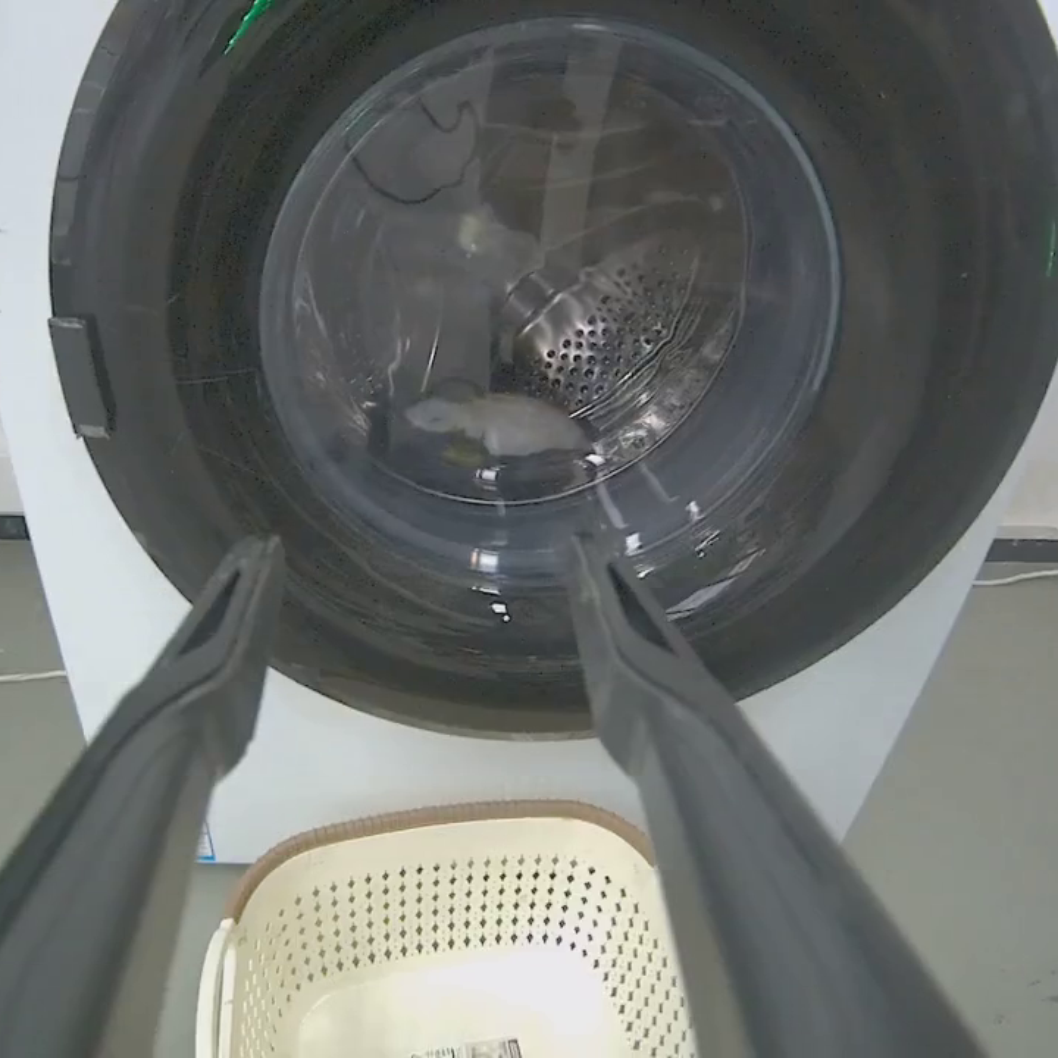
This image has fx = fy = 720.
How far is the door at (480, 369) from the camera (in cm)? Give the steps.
Physical span ~ 48.9 cm
Edge pixels: (58, 369), (1054, 369)
Apparent span = 1054 - 58 = 996 px
Depth = focal length * physical span / apparent span = 720 * 48.9 / 996 = 35.3 cm
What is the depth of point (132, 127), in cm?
32.2
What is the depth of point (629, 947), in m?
0.514
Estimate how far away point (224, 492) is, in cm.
40.5
